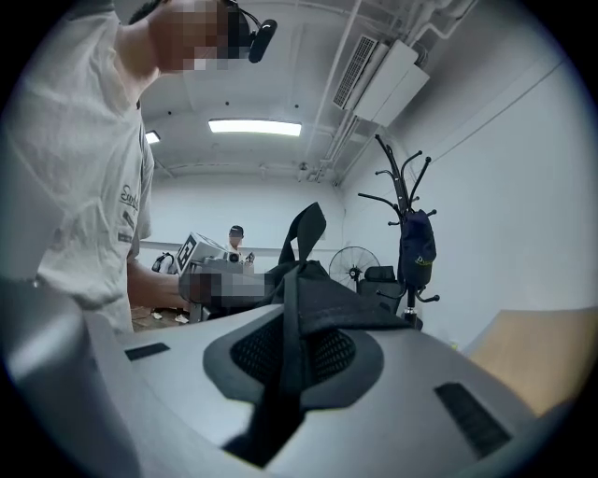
Q: distance camera the coat rack at pixel (404, 200)
In m, please. Roughly is fine. Tell me briefly.
A: Estimated at 0.5 m.
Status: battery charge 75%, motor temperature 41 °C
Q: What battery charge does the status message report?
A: 75%
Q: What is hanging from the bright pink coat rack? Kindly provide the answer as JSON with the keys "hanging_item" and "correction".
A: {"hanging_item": "a dark bag-like item", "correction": "The coat rack is black, not bright pink."}
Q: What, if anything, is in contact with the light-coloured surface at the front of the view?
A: A black fabric item with straps
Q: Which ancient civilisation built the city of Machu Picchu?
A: Machu Picchu was built by the Inca civilisation in the fifteenth century.
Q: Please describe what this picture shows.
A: A fisheye view of a white-walled room shows a person in a pale T-shirt leaning in at the left, a black fabric item with straps in the centre, another person in the background, and a fan and a coat rack towards the right.
